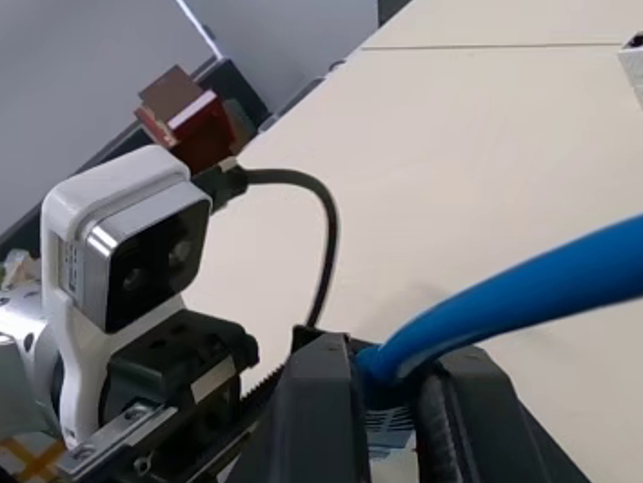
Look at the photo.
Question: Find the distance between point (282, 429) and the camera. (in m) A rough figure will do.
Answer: 0.07

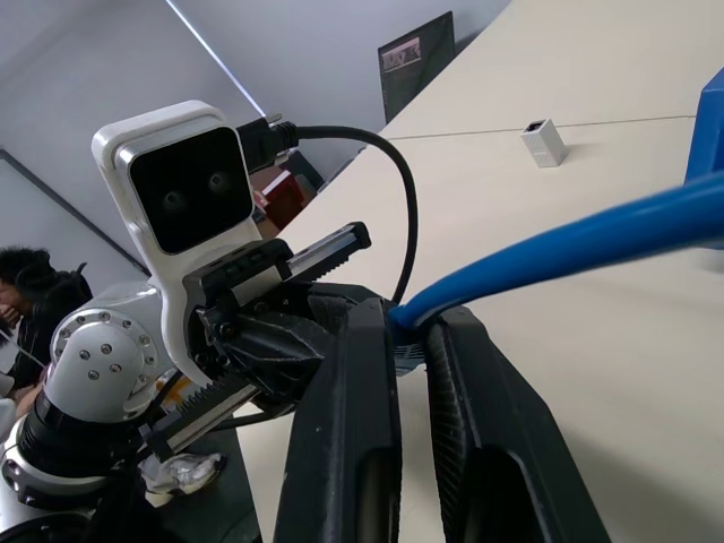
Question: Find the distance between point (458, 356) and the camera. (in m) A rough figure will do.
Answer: 0.07

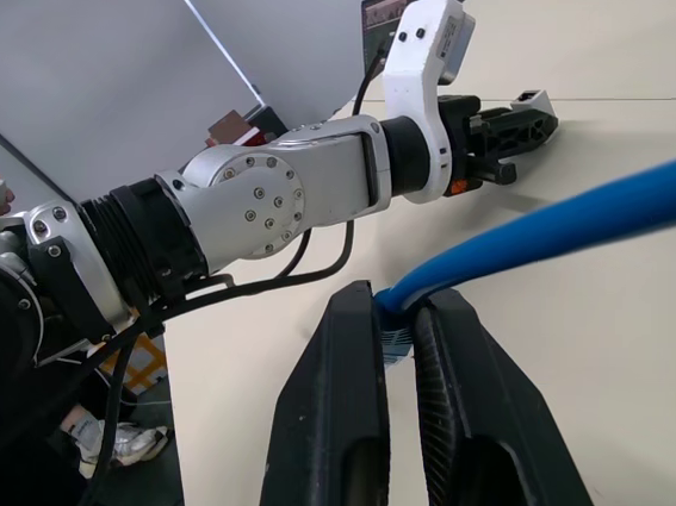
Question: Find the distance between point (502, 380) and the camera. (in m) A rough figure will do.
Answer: 0.07

